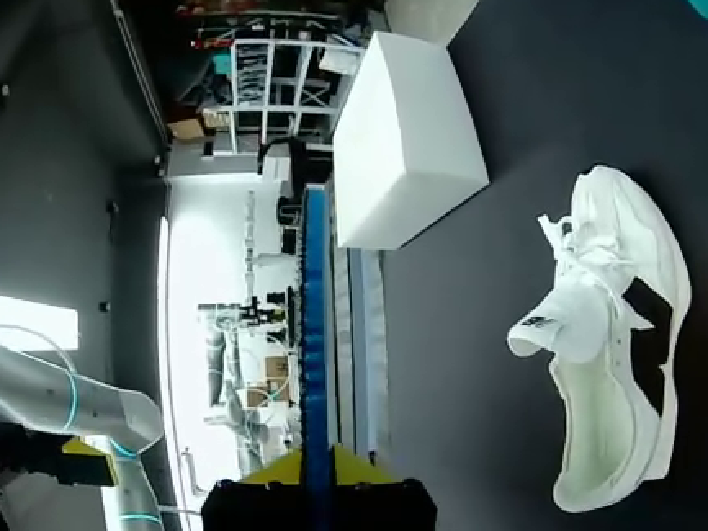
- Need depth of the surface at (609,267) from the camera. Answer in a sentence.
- The distance between the lens and the surface at (609,267) is 0.7 ft.
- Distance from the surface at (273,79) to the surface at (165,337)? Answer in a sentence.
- The surface at (273,79) lies at a distance from the surface at (165,337) of about 11.9 ft.
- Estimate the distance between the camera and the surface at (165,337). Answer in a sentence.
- The estimated depth of the surface at (165,337) from the camera is 13.4 ft.
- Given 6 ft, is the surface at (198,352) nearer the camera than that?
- no
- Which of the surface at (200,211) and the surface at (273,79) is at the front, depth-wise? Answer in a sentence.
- The surface at (200,211) and the surface at (273,79) differ in depth, and the closer of them is the surface at (273,79).
